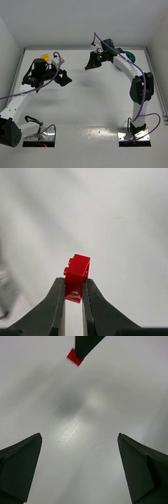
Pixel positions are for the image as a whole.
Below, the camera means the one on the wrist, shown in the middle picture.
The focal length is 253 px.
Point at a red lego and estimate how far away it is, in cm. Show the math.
Pixel: (77, 269)
Opposite edges: (69, 300), (80, 254)
Apparent size = √((80 − 69)² + (300 − 254)²) = 47 px
Physical size ≈ 2.8 cm
Depth = focal length × physical size / apparent size = 253 × 2.8 / 47 = 15.1 cm
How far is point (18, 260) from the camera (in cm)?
52.9
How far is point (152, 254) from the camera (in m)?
0.32
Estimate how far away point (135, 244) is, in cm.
33.4
